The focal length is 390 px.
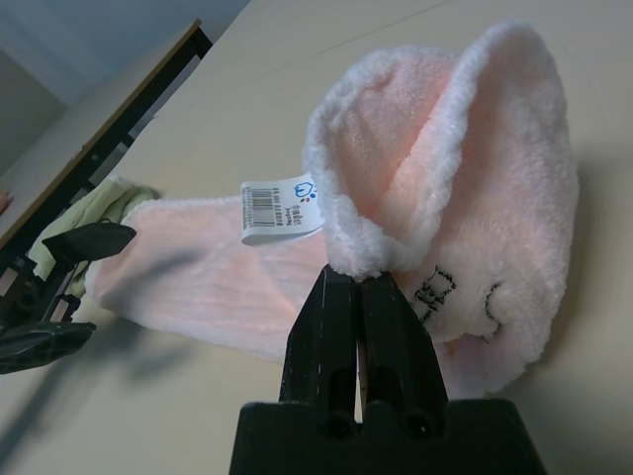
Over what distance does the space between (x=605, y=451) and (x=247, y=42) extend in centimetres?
88.2

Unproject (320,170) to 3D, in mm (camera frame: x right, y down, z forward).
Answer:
(3, -21, 125)

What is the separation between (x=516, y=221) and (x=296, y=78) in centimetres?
45.0

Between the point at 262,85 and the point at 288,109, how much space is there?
0.460 feet

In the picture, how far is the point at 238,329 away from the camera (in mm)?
263

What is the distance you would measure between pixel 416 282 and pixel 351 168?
0.145 ft

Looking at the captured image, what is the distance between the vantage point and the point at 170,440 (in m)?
0.240

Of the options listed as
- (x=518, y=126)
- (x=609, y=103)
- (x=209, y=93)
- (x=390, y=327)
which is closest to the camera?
(x=390, y=327)

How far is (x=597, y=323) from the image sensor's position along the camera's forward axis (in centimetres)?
15.4

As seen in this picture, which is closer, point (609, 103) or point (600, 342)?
point (600, 342)

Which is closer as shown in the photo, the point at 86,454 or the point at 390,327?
the point at 390,327

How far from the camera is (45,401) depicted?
1.177 feet

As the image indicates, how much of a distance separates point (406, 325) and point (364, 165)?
0.063 m

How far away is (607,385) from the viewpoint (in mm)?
140

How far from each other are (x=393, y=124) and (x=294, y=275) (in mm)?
143

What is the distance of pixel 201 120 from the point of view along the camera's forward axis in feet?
2.114

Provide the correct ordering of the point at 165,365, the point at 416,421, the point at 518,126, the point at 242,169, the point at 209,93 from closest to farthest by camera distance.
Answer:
the point at 416,421, the point at 518,126, the point at 165,365, the point at 242,169, the point at 209,93

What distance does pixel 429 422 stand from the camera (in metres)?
0.064

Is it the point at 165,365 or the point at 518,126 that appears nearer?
the point at 518,126

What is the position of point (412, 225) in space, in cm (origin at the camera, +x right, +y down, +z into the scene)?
(3.3, -0.4, 12.4)

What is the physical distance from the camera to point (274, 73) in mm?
588

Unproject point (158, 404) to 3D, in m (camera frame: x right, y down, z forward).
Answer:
(-0.105, 0.115, 0.269)

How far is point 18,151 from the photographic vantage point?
222.7 centimetres
